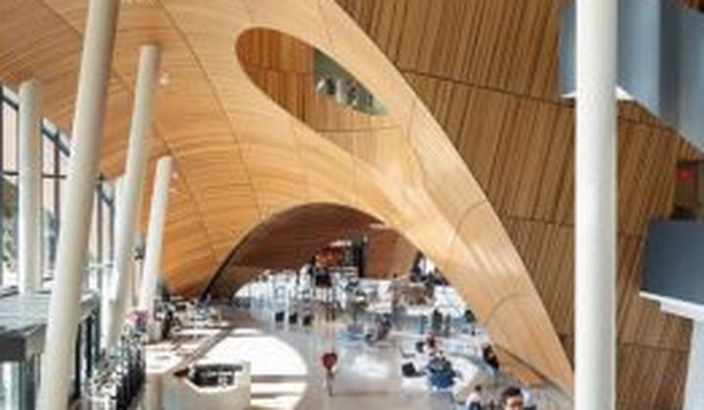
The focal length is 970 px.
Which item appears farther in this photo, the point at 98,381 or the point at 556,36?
the point at 98,381

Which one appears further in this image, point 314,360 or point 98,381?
point 314,360

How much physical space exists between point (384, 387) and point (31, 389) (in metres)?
6.83

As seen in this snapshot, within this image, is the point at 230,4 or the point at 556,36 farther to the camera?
the point at 230,4

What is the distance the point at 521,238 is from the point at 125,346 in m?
10.5

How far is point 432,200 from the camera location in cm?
1733

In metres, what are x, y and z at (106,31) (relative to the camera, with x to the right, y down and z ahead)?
(-3.39, -2.43, 14.31)

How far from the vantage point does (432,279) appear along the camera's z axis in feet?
163

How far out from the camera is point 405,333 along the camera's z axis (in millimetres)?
30489

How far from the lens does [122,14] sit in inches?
739

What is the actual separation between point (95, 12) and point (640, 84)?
310 inches

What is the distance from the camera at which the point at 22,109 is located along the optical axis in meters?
22.6

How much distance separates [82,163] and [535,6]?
266 inches

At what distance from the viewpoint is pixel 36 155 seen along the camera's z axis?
2276 centimetres

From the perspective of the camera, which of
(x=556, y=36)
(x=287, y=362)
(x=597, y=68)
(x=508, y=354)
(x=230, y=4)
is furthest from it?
(x=287, y=362)

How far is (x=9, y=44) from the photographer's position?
20.3 meters

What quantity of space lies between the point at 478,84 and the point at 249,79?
8972mm

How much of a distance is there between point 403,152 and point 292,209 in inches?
571

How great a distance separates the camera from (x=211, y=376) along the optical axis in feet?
64.3

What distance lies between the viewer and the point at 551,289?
14255 mm

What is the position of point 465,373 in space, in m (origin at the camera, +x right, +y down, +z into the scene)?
(2.54, 3.77, 21.40)

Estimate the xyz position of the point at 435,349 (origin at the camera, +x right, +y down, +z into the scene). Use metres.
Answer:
(2.04, 3.50, 23.36)

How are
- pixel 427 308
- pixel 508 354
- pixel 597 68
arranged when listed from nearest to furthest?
pixel 597 68 < pixel 508 354 < pixel 427 308
